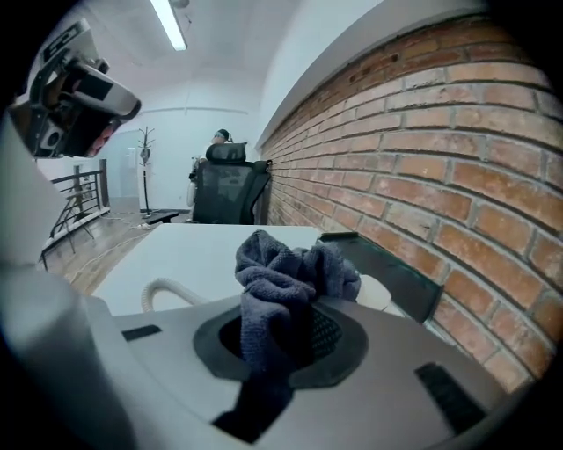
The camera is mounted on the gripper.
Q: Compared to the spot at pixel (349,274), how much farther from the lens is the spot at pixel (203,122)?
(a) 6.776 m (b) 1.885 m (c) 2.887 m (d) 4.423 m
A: b
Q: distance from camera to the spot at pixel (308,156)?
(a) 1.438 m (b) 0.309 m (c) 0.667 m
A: c
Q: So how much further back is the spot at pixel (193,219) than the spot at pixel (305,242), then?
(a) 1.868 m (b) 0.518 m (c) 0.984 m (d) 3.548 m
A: b
